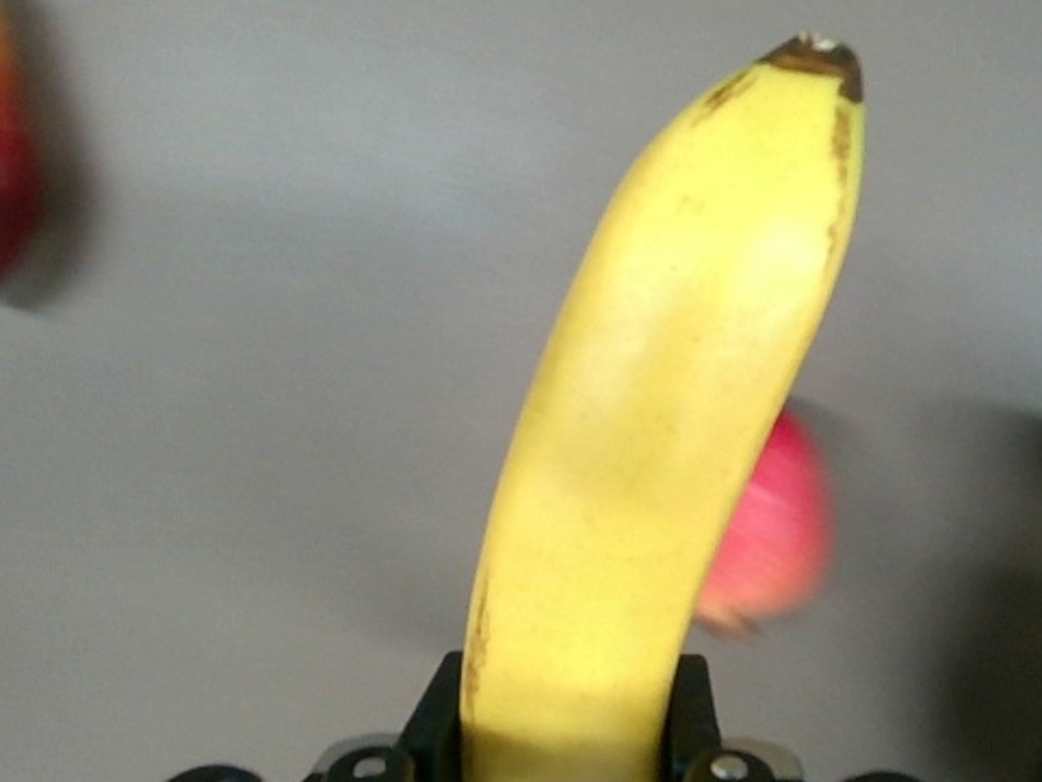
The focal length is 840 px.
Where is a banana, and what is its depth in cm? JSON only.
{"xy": [687, 326], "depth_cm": 10.4}
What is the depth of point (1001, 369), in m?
0.306
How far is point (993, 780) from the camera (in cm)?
33.2
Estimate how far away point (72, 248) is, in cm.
34.2
